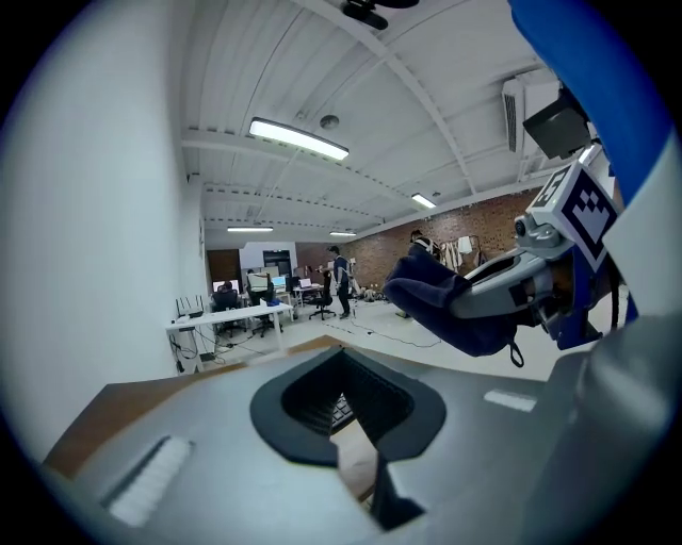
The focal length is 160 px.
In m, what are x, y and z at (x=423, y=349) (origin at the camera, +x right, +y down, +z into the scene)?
(1.027, 1.001, 1.760)

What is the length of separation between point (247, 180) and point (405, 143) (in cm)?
255.7

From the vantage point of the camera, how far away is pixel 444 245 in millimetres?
3728

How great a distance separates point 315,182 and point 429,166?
2.102 metres

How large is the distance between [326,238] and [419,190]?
3.001 metres

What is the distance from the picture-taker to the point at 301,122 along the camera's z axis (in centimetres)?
145.0

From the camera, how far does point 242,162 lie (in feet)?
6.084

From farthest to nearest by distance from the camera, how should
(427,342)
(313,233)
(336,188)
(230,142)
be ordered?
(313,233)
(336,188)
(427,342)
(230,142)

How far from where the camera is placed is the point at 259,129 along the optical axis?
3.512 ft

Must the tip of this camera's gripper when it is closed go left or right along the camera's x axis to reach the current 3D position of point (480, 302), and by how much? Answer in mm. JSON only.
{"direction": "right", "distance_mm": 109}

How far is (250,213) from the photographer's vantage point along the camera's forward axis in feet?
11.174

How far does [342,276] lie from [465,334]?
3169 mm

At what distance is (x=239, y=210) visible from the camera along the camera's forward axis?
313.7 cm

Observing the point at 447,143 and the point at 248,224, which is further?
the point at 248,224

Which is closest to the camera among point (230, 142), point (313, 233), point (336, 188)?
point (230, 142)

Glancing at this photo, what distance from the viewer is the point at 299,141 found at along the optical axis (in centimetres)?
132.6

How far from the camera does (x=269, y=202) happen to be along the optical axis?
3.093 m

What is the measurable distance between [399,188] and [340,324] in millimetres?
3100

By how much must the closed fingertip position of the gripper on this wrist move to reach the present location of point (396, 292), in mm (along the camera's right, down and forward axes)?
(43, -33, 31)

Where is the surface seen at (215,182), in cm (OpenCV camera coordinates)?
(-207.3, -144.8, 205.9)

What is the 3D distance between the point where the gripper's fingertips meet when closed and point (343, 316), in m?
3.448

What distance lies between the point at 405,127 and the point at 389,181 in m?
1.311

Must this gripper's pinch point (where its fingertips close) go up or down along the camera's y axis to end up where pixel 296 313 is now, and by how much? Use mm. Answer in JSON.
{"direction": "down", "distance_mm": 1019}

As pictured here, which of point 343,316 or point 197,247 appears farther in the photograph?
point 343,316

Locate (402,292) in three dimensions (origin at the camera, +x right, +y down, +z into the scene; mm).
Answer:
(54, 20, 138)

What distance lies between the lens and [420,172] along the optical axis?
8.471 feet
